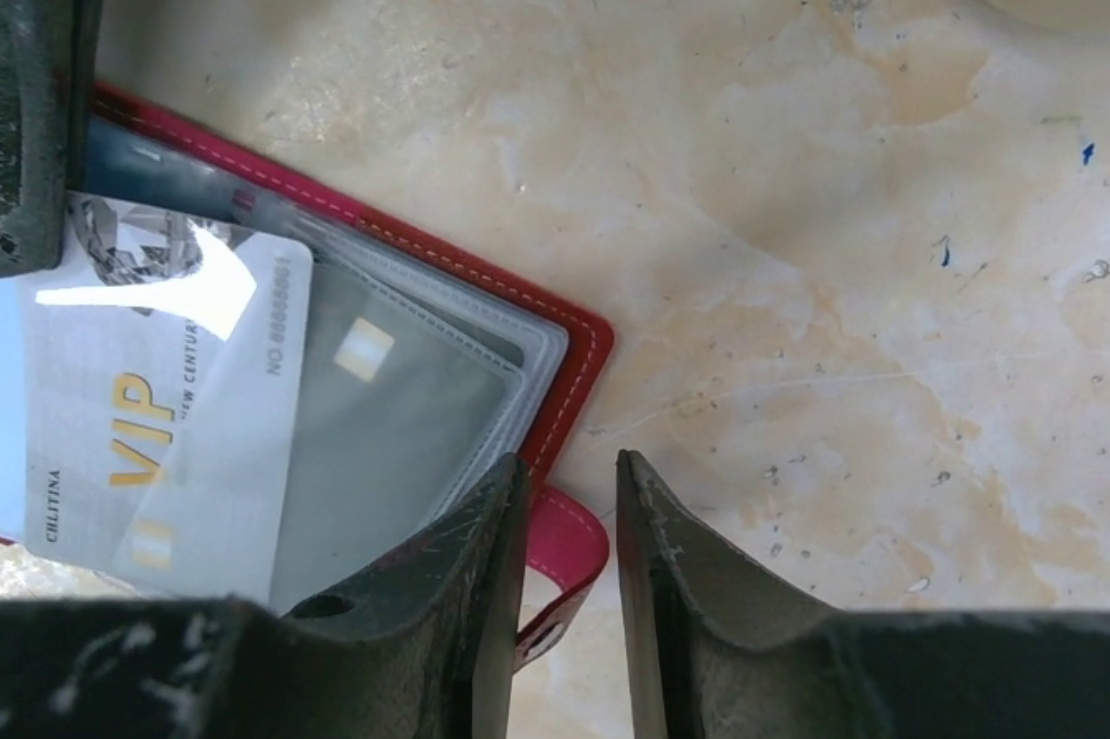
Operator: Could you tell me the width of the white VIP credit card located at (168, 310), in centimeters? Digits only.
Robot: 5.3
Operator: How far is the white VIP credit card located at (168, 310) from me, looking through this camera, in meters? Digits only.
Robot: 0.134
